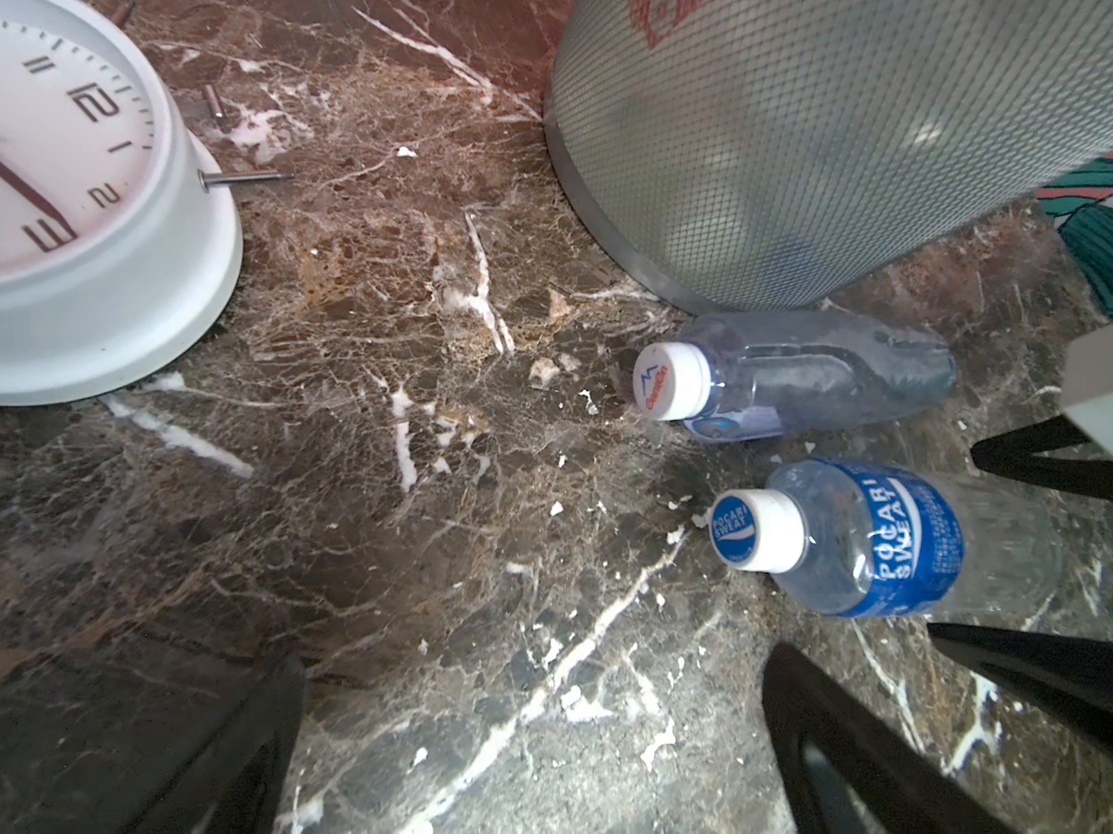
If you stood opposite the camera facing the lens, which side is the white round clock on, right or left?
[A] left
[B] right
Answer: [B]
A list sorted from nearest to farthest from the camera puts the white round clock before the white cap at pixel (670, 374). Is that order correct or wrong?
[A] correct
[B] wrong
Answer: [A]
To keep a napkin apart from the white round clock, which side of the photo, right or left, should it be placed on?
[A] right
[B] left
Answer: [A]
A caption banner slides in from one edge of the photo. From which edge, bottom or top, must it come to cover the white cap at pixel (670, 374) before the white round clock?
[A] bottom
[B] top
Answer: [A]
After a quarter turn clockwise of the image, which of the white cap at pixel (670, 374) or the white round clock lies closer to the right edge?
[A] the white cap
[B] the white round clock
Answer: [B]
